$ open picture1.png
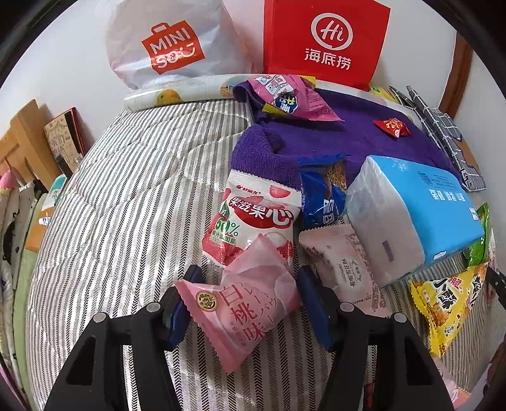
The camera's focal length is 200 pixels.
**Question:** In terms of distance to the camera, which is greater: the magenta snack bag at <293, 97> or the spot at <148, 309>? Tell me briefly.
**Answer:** The magenta snack bag at <293, 97>.

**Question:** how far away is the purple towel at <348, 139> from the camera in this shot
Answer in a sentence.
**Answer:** The purple towel at <348, 139> sits about 0.219 meters away.

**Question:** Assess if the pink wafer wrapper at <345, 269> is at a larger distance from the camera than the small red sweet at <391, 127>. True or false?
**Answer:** false

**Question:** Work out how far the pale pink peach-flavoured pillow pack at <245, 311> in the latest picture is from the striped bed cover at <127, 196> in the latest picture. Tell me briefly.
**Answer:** roughly 0.153 meters

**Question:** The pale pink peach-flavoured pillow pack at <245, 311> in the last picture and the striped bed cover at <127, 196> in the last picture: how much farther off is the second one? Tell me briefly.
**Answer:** Estimated 0.078 meters.

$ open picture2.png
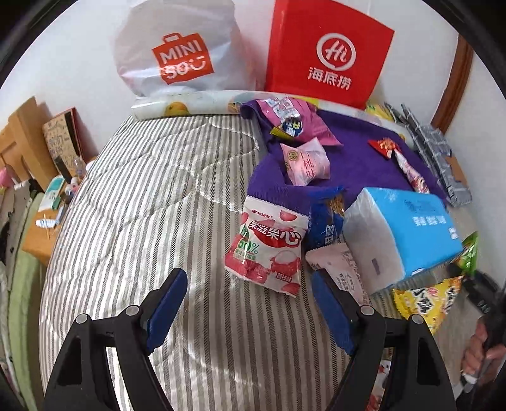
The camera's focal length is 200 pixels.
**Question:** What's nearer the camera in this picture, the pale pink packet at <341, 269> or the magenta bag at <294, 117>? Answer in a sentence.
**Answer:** That's the pale pink packet.

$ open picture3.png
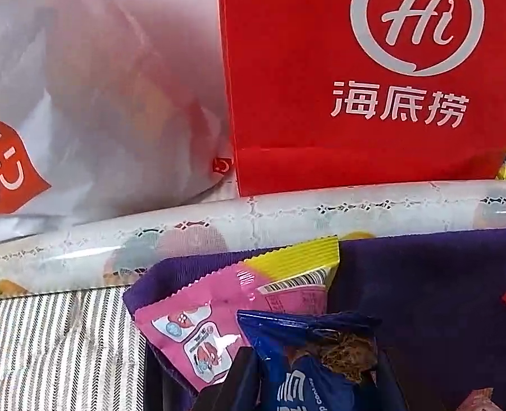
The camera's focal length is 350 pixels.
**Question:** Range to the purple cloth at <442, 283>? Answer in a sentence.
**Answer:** I'd say 0.196 meters.

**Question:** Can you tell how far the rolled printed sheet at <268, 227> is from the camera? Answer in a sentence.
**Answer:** It's roughly 0.196 meters from the lens.

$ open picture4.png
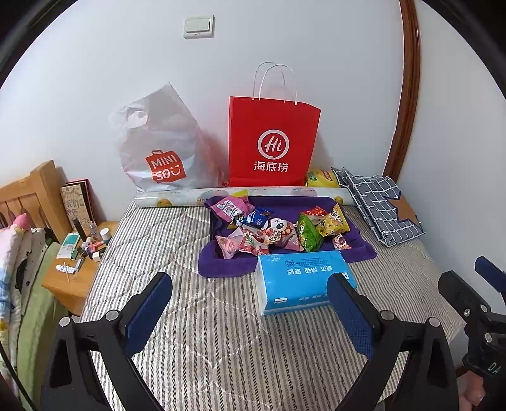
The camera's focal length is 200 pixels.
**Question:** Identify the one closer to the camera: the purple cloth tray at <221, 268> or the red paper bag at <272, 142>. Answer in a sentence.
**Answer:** The purple cloth tray is in front.

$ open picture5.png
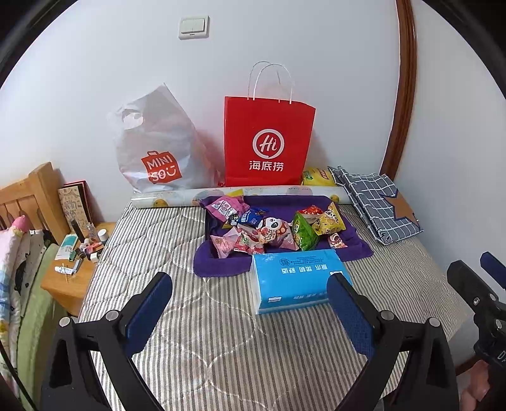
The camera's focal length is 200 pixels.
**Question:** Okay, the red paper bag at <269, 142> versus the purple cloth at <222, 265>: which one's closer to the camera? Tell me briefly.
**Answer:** The purple cloth, it seems.

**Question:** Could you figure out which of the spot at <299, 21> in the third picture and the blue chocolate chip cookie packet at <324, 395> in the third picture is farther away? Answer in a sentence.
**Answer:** The spot at <299, 21> in the third picture is more distant.

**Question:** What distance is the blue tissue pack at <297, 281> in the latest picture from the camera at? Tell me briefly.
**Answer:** 0.269 meters.

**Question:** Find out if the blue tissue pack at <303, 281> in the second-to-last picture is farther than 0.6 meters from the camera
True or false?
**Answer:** false

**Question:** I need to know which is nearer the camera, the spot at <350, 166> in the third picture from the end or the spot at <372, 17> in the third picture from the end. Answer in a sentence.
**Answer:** Pretty sure it's the spot at <372, 17> in the third picture from the end.

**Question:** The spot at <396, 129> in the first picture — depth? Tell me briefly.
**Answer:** Roughly 0.232 meters from the viewpoint.

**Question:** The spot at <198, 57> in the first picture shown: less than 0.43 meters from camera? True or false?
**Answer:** true

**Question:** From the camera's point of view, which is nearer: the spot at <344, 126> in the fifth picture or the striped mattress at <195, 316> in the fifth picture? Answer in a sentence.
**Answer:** The striped mattress at <195, 316> in the fifth picture is closer to the camera.

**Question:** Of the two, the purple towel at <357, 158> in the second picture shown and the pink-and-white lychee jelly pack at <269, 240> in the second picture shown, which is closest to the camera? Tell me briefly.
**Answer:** The pink-and-white lychee jelly pack, it seems.

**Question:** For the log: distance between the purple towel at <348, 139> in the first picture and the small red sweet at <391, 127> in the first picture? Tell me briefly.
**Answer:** Straight line: 0.124 meters.

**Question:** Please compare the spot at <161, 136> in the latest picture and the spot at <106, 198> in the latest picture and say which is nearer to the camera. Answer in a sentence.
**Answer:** The spot at <161, 136> in the latest picture is nearer.

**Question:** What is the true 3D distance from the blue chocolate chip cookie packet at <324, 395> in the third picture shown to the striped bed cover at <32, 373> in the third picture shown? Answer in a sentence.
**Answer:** It comes to 0.206 meters.

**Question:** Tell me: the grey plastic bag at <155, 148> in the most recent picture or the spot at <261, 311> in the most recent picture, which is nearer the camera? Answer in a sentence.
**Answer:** The spot at <261, 311> in the most recent picture is closer.

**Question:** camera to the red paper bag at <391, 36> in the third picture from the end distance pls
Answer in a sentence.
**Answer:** That's 0.174 meters.

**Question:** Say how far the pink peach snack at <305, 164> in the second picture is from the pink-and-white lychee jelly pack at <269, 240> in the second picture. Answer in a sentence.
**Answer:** My estimate is 0.095 meters.

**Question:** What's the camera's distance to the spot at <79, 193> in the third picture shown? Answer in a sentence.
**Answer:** That's 0.201 meters.

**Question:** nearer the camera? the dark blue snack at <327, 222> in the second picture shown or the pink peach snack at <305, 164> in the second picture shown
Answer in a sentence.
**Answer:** The closer one is the dark blue snack.

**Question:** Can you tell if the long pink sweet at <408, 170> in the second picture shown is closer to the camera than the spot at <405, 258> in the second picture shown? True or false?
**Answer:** false

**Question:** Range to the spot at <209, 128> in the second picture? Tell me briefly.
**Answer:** Close to 0.275 meters.

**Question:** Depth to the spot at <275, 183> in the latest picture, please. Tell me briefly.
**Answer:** About 0.553 meters.

